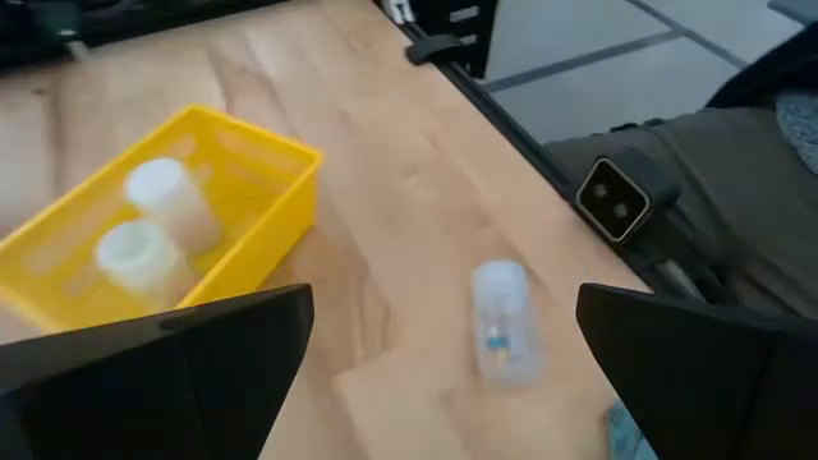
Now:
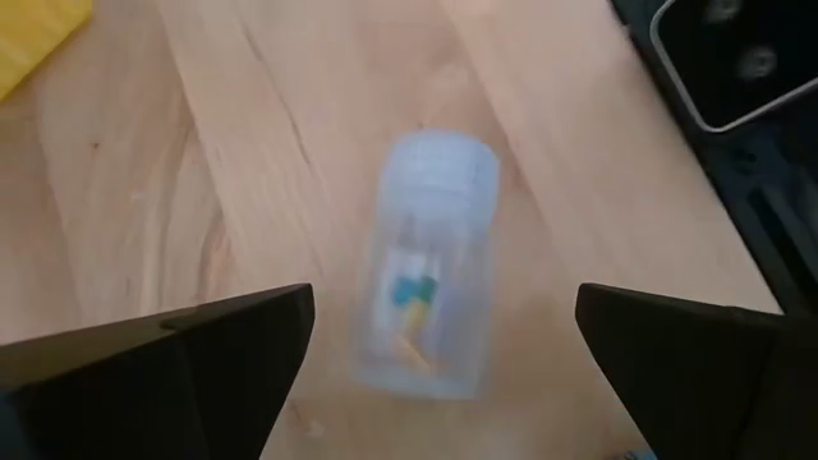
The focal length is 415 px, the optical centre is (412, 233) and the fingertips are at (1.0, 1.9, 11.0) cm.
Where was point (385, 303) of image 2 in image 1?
[484, 351]
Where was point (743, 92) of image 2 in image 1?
[621, 223]
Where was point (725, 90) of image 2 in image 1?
[614, 223]
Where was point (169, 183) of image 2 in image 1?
[360, 294]
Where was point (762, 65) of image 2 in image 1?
[623, 211]
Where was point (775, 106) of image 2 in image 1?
[635, 226]
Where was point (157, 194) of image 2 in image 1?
[355, 299]
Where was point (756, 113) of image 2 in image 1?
[630, 230]
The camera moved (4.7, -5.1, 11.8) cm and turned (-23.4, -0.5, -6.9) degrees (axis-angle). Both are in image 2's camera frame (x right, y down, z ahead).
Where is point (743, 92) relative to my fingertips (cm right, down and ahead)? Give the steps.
In image 1: (621, 223)
Lens distortion: small
Corrected for the turn = (621, 223) rotated by (23.4, 0.5, 6.9) degrees = (655, 71)
Disparity in x = 655 - 743 = -88 px
Pixels from centre = 655 - 412 = 243 px
Depth = (focal length * move right - pixels from centre * move ahead) / disparity = (415 * 4.7 - 243 * 11.8) / (-88) = (1950.5 - 2867.4) / (-88) = -916.9 / (-88) = 10.4 cm
Right of the camera = (x - centre x) * depth / focal length = (743 - 412) * 10.4 / 415 = 8.3 cm
Down from the camera = (y - centre y) * depth / focal length = (92 - 233) * 10.4 / 415 = -3.5 cm
Offset = (right, down, depth) - fingertips = (8.3, -3.5, 10.4) - (1.0, 1.9, 11.0) = (7.3, -5.4, -0.6) cm
Between the fingers? no
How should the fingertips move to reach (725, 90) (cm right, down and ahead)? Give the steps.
In image 1: (614, 223)
Lens distortion: small
Corrected for the turn = (614, 223) rotated by (23.4, 0.5, 6.9) degrees = (647, 70)
Disparity in x = 647 - 725 = -78 px
Pixels from centre = 647 - 412 = 235 px
Depth = (focal length * move right - pixels from centre * move ahead) / disparity = (415 * 4.7 - 235 * 11.8) / (-78) = (1950.5 - 2773) / (-78) = -822.5 / (-78) = 10.5 cm
Right of the camera = (x - centre x) * depth / focal length = (725 - 412) * 10.5 / 415 = 7.9 cm
Down from the camera = (y - centre y) * depth / focal length = (90 - 233) * 10.5 / 415 = -3.6 cm
Offset = (right, down, depth) - fingertips = (7.9, -3.6, 10.5) - (1.0, 1.9, 11.0) = (6.9, -5.5, -0.5) cm
Between the fingers? no
